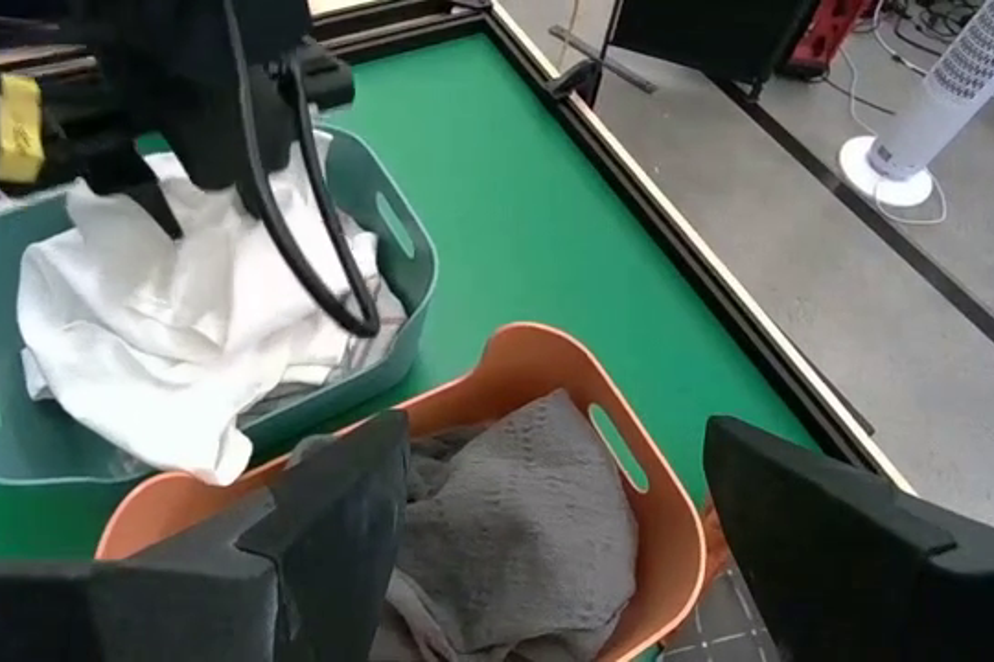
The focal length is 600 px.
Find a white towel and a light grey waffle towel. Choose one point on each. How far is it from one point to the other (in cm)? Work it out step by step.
White towel: pixel (170, 328), depth ~ 35.5 cm
Light grey waffle towel: pixel (512, 578), depth ~ 29.8 cm
Gap across the image ~ 24.0 cm
Depth gap = 35.5 - 29.8 = 5.7 cm
Total distance = sqrt(gap across the image**2 + depth gap**2) = sqrt(24.0**2 + 5.7**2) = 24.7 cm
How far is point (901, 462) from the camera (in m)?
1.437
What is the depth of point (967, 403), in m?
1.544
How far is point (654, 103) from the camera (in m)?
2.062
